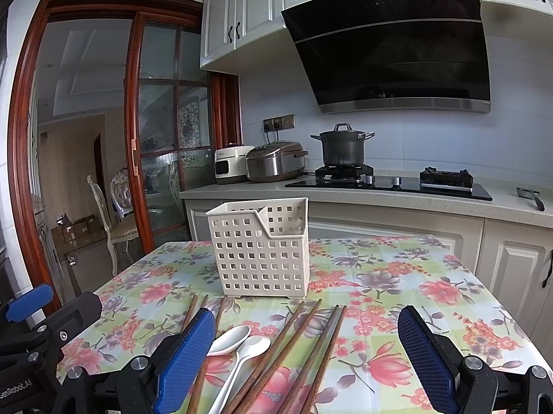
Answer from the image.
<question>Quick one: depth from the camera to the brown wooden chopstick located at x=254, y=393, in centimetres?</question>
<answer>22.5 cm</answer>
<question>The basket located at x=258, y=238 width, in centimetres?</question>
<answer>14.8 cm</answer>
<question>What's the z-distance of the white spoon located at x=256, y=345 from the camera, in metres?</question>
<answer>0.279 m</answer>
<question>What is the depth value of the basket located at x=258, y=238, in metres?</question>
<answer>0.369 m</answer>
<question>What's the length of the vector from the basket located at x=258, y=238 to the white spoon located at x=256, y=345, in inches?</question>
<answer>6.1 in</answer>
